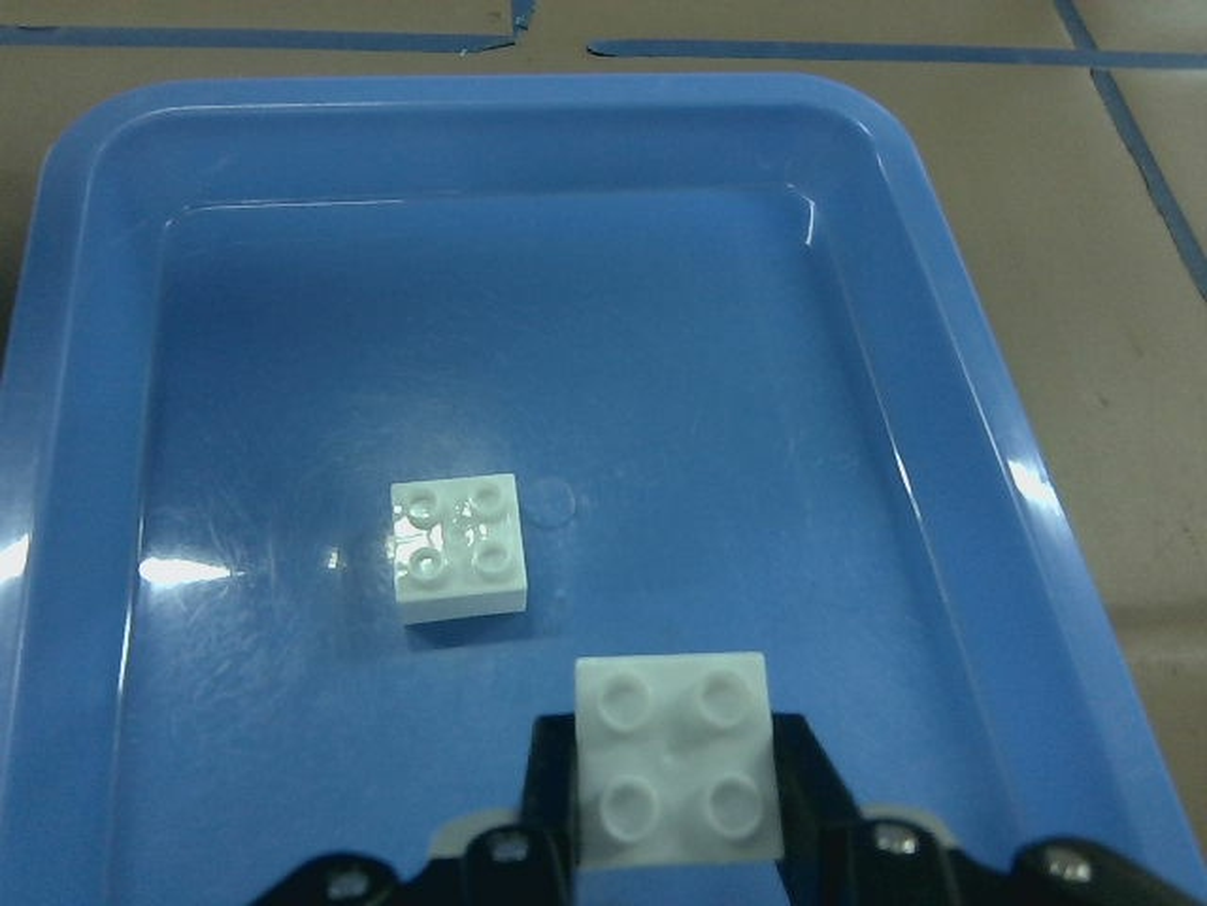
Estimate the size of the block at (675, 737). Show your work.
True size ≈ 3.2 cm
Edge pixels: (672, 655), (682, 863)
Size in pixels = √((682 − 672)² + (863 − 655)²) = 208 px
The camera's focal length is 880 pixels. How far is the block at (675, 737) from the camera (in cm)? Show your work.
Distance from the camera = focal length × true size / size in pixels = 880 × 3.2 / 208 = 13.5 cm
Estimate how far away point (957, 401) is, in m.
0.25
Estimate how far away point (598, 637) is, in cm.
23.1
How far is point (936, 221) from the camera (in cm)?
27.3
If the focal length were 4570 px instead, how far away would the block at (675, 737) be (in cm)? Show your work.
Distance from the camera = focal length × true size / size in pixels = 4570 × 3.2 / 208 = 70.3 cm
